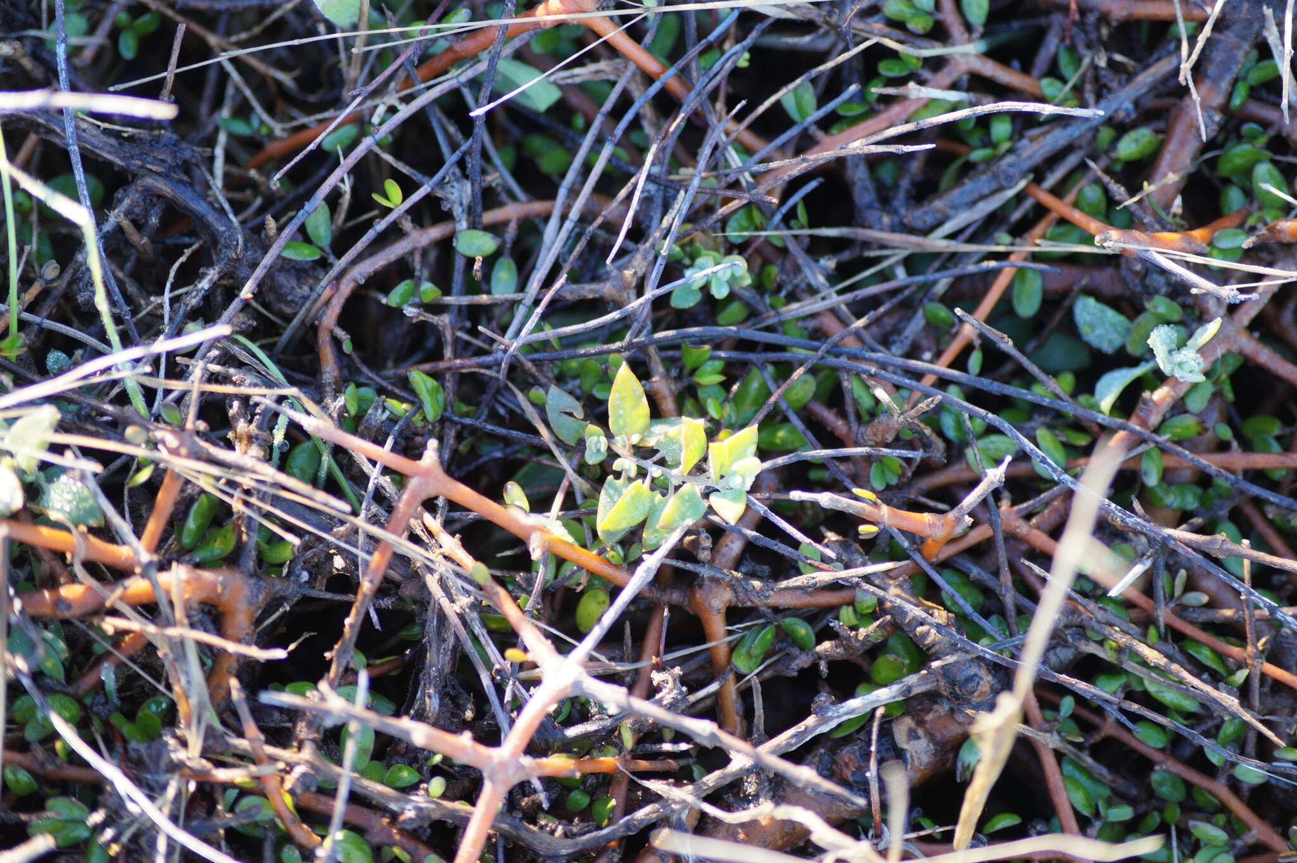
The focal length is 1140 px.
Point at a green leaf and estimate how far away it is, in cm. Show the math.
Pixel: (627, 404)
Endpoints: (626, 363), (628, 438)
Span in pixels = sqrt((628 - 626)^2 + (438 - 363)^2) = 75 px
True span: about 1.5 cm
Depth = focal length * true span / span in pixels = 1140 * 1.5 / 75 = 22.8 cm
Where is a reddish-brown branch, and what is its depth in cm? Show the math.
Pixel: (143, 592)
Endpoints: (23, 595), (252, 621)
Span in pixels = sqrt((252 - 23)^2 + (621 - 595)^2) = 230 px
True span: about 4.2 cm
Depth = focal length * true span / span in pixels = 1140 * 4.2 / 230 = 20.8 cm
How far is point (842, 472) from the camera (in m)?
0.253
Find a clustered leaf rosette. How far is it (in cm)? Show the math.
Pixel: (662, 472)
Endpoints: (545, 409), (745, 503)
Span in pixels = sqrt((745 - 545)^2 + (503 - 409)^2) = 221 px
True span: about 4.4 cm
Depth = focal length * true span / span in pixels = 1140 * 4.4 / 221 = 22.7 cm
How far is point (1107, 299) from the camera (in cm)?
27.3
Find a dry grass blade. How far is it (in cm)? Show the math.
Pixel: (1037, 644)
Endpoints: (955, 846), (1111, 446)
Span in pixels = sqrt((1111 - 955)^2 + (846 - 446)^2) = 429 px
True span: about 6.9 cm
Depth = focal length * true span / span in pixels = 1140 * 6.9 / 429 = 18.3 cm
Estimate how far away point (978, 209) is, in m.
0.269
